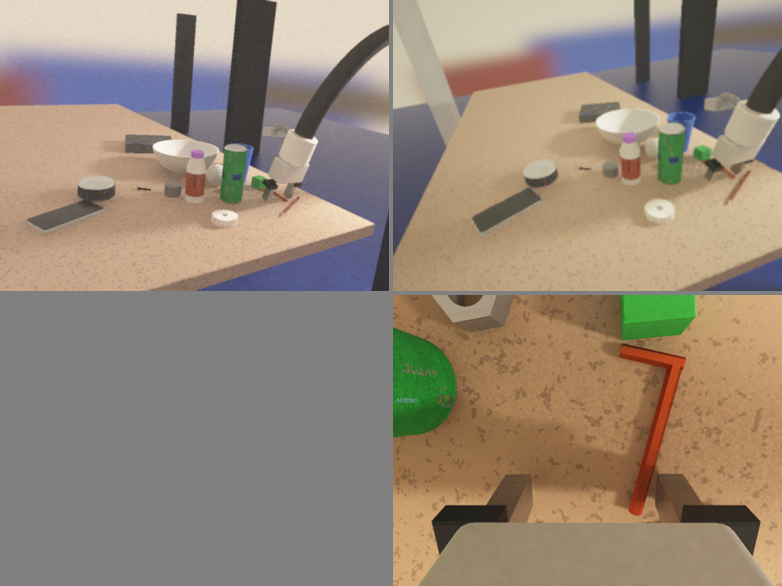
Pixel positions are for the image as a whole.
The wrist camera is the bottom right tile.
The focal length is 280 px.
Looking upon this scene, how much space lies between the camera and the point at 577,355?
14.6 cm

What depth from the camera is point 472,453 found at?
158 mm

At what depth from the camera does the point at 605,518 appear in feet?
0.505

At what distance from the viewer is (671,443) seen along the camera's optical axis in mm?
146

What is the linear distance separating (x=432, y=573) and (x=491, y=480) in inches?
3.77

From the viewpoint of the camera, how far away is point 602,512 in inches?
6.05

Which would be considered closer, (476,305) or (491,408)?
(476,305)

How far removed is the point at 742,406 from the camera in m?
0.141

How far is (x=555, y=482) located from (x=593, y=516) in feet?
0.092

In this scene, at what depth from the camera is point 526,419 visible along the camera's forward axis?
15.3 centimetres

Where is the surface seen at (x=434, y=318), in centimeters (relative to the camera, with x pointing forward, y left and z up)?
(15.2, 8.3, 6.6)

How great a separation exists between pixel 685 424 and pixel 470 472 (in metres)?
0.121

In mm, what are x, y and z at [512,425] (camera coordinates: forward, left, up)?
(154, 41, 8)

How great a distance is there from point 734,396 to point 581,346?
8.1 centimetres

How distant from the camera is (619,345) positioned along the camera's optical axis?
0.144 m

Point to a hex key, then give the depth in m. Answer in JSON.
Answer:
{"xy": [659, 417], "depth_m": 0.139}

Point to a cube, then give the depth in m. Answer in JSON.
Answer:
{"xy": [655, 315], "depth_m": 0.113}

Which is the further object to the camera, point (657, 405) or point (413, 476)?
point (413, 476)
